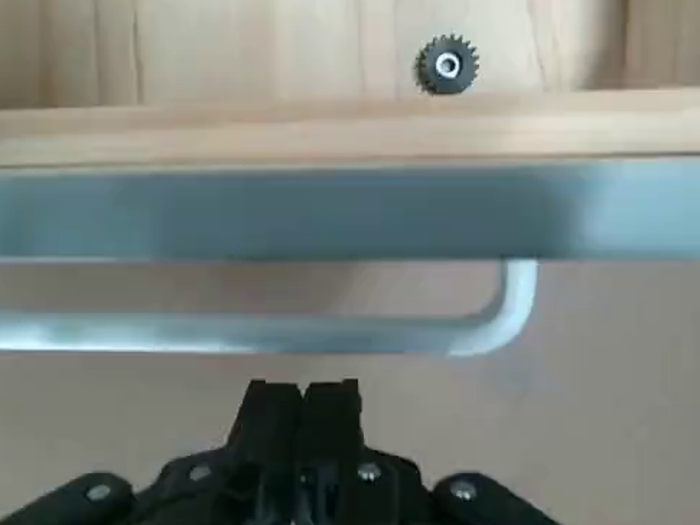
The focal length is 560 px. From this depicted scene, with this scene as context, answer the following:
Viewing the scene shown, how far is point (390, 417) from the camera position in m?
0.42

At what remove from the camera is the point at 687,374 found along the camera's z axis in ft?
1.30

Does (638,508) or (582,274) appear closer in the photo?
(582,274)

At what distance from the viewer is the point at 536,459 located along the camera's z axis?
1.372 ft

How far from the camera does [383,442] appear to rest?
1.403 ft

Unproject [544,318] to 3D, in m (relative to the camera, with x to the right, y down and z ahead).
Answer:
(0.137, 0.039, 0.398)

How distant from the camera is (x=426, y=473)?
0.43m

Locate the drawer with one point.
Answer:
[306, 124]

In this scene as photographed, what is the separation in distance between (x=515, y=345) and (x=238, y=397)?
0.693 feet

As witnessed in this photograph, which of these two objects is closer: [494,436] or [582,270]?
[582,270]

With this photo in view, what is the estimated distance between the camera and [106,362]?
440mm

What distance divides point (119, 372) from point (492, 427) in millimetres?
290

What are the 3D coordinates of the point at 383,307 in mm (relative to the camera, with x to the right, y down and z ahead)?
(24, 33, 408)

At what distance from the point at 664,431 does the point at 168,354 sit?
0.37m

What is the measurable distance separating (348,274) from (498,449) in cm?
17.1

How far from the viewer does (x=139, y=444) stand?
449mm

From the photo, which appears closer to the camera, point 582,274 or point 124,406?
point 582,274

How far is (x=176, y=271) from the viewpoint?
0.42 metres
